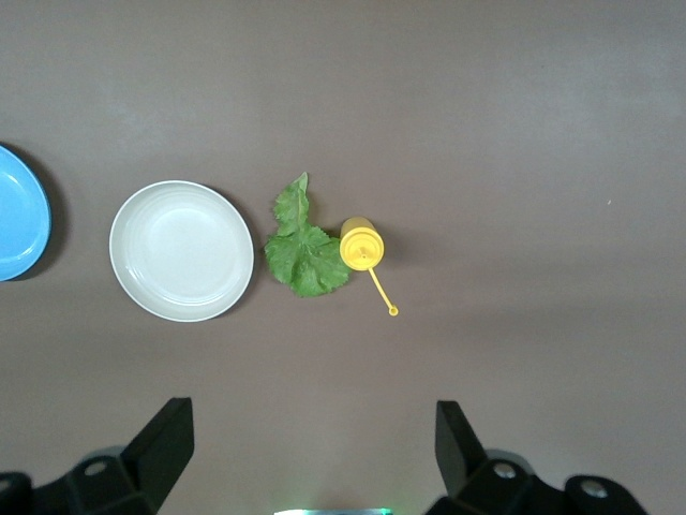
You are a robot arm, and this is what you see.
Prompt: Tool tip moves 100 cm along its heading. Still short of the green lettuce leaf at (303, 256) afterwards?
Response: no

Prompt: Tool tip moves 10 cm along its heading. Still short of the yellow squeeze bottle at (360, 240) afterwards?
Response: yes

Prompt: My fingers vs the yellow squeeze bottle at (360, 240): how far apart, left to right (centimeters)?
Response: 2.9 cm to the right

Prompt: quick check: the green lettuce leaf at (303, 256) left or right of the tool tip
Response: left

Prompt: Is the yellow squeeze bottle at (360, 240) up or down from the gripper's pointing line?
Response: up

